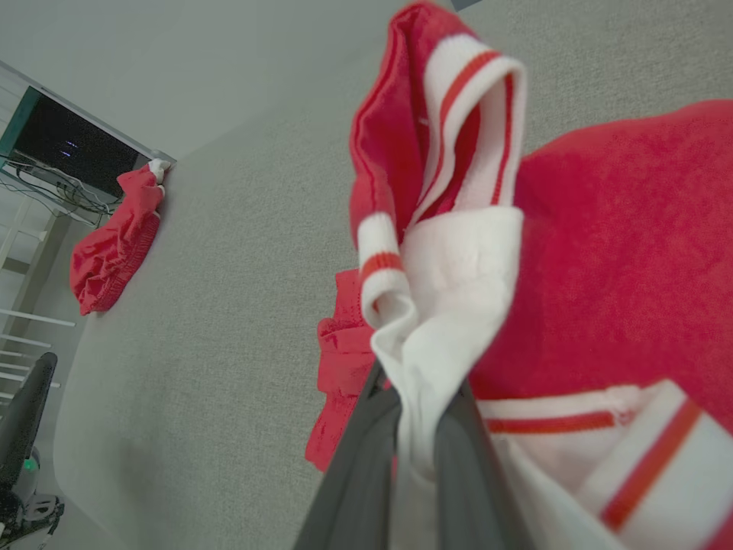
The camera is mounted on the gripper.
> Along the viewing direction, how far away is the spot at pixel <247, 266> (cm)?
33.0 cm
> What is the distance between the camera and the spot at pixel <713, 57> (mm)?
156 mm
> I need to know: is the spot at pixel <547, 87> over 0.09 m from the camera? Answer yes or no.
yes
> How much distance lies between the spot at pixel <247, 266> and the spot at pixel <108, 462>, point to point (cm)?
22.4 cm
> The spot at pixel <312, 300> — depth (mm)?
248 mm
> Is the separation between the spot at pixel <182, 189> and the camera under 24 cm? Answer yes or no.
no
